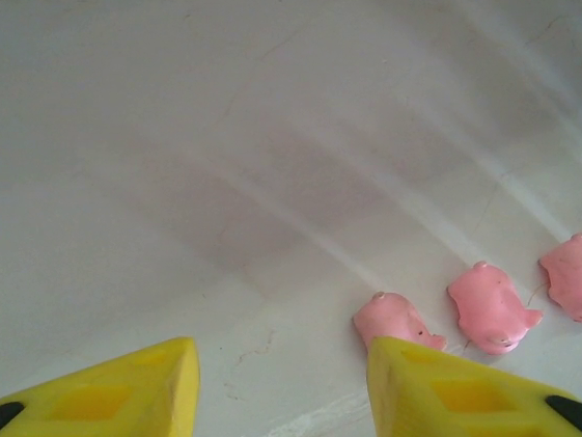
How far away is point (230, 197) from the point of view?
204mm

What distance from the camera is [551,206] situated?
9.71 inches

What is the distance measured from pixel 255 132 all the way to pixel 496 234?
0.485ft

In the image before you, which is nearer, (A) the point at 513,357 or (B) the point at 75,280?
(B) the point at 75,280

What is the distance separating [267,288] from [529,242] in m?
0.16

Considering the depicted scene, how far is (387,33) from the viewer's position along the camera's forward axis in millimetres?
235

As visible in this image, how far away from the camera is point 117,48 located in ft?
0.66

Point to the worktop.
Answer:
(256,113)

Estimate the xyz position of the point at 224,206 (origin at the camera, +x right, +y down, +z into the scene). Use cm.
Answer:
(-3.3, -0.6, 20.3)

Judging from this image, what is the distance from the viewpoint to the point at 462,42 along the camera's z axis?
0.809ft

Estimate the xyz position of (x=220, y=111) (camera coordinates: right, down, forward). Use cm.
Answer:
(-3.7, -5.5, 20.8)

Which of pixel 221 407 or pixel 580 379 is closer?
pixel 221 407

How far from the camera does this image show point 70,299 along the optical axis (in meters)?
0.18

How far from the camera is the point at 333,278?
0.694 ft

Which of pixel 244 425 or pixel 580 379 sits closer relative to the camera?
pixel 244 425

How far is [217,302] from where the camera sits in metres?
0.20

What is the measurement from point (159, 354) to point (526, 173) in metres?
0.24

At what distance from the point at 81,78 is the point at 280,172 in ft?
0.36
